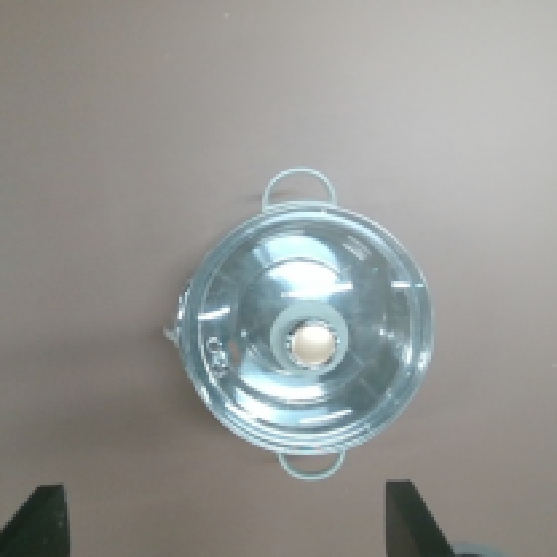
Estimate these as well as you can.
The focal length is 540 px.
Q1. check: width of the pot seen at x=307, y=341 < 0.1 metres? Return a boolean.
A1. False

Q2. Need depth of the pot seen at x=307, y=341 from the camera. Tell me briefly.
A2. Approximately 0.465 metres.

